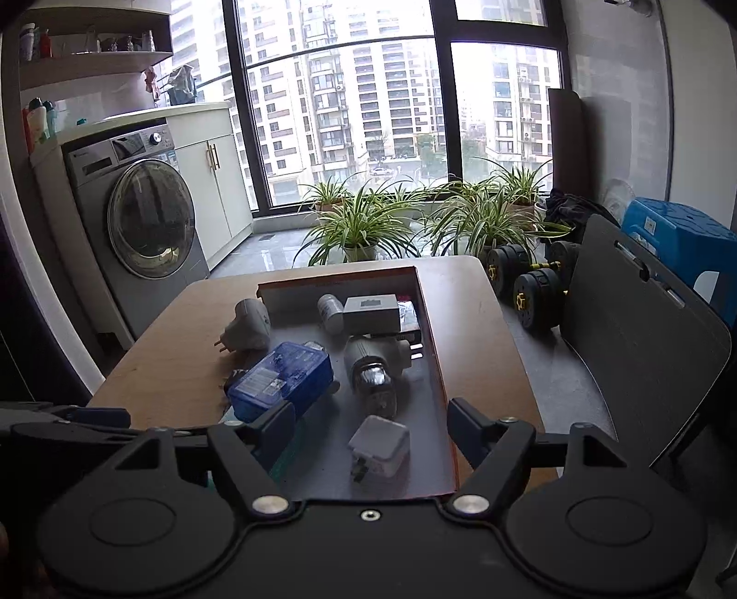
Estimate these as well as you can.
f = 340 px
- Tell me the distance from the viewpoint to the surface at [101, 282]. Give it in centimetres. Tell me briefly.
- The depth of the surface at [101, 282] is 93.8 cm.
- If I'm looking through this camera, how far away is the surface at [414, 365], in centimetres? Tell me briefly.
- The z-distance from the camera to the surface at [414, 365] is 36.4 cm.
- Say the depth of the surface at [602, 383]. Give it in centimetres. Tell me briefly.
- From the viewpoint of this photo, the surface at [602, 383] is 69.3 cm away.
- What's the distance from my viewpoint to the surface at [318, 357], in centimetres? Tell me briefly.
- Measured from the camera, the surface at [318, 357] is 30.5 cm away.
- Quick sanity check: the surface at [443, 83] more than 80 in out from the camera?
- no
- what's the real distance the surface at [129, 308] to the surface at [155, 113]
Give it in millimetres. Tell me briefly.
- distance from the surface at [129, 308] to the surface at [155, 113] is roughly 844 mm
